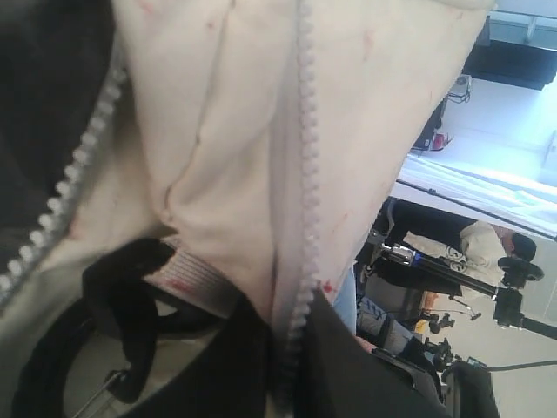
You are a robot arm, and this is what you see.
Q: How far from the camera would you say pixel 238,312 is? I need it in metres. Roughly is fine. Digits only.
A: 0.1
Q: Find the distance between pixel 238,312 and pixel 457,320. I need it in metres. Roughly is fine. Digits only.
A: 3.3
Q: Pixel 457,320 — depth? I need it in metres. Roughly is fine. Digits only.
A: 3.0
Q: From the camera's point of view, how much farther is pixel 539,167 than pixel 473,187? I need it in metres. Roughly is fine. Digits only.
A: 1.0
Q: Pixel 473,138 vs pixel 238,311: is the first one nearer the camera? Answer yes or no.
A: No.
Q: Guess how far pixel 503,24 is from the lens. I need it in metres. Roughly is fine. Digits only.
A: 3.6
